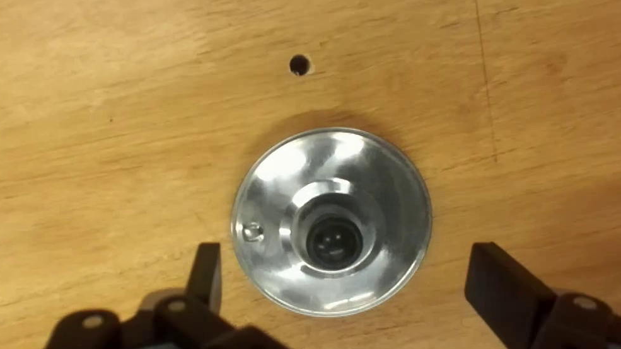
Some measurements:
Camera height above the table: 221 millimeters
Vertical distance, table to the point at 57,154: 0 millimeters
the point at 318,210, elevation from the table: 18 millimeters
